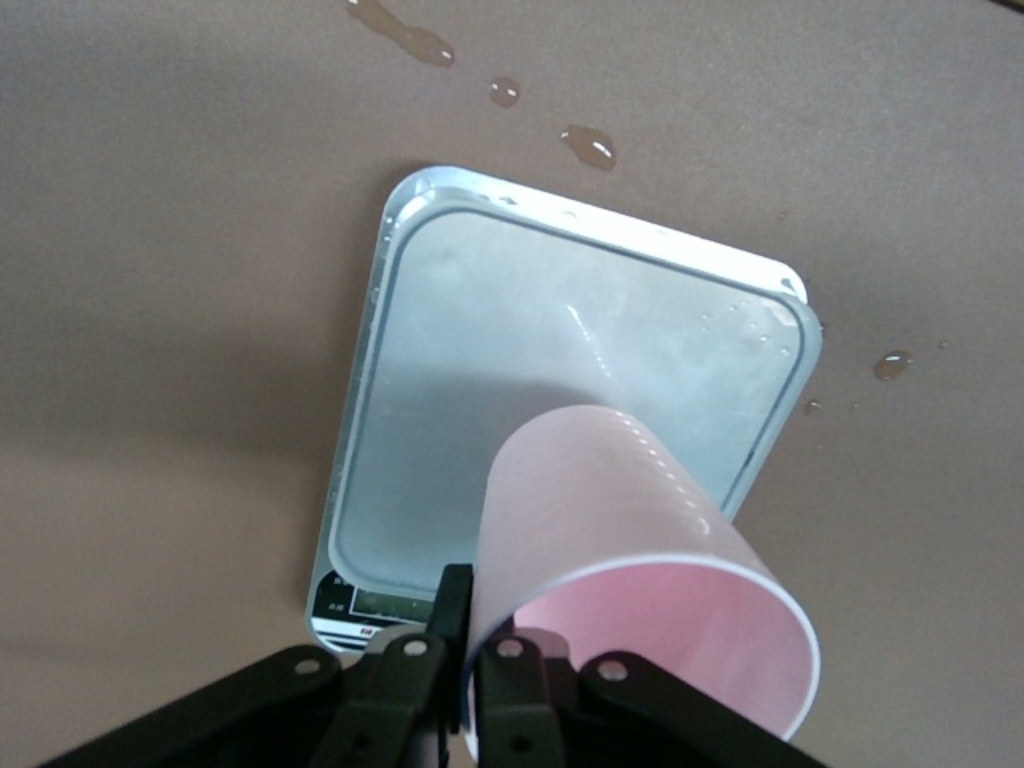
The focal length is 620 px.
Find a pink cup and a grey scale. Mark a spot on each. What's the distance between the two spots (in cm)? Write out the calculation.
Pink cup: pixel (640, 560), depth ≈ 11.9 cm
Grey scale: pixel (482, 416), depth ≈ 20.1 cm
Difference in the image plane ≈ 4.3 cm
Depth difference = 20.1 − 11.9 = 8.2 cm
Distance = √(difference in the image plane² + depth difference²) = √(4.3² + 8.2²) = 9.3 cm
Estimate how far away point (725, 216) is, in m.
0.219
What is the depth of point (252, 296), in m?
0.216
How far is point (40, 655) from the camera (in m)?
0.275
